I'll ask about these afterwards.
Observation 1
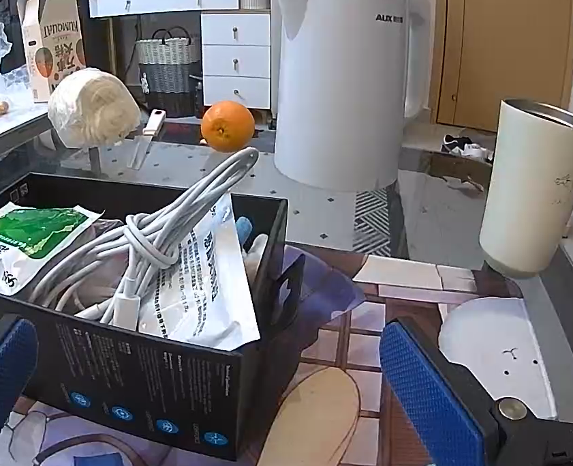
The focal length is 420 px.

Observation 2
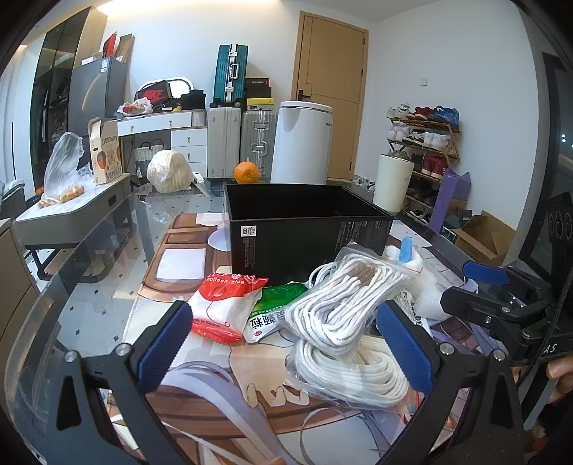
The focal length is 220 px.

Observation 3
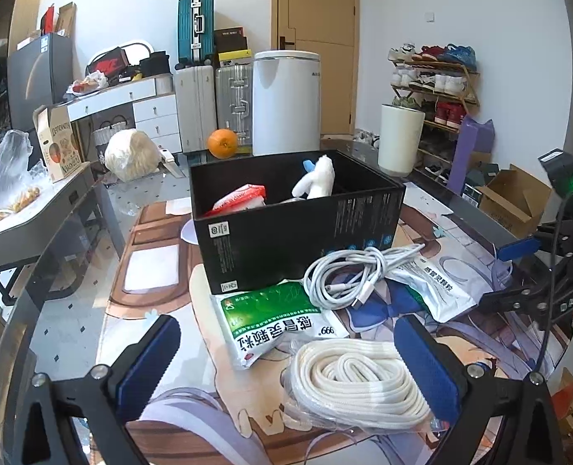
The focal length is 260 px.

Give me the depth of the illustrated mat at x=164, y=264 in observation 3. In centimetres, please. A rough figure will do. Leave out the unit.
23
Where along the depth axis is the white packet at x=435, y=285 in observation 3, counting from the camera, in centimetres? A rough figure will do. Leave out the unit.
19
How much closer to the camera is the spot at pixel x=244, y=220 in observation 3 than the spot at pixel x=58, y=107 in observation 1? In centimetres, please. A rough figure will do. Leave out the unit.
30
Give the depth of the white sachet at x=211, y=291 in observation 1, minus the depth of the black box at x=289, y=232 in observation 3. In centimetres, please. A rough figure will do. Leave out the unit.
-3
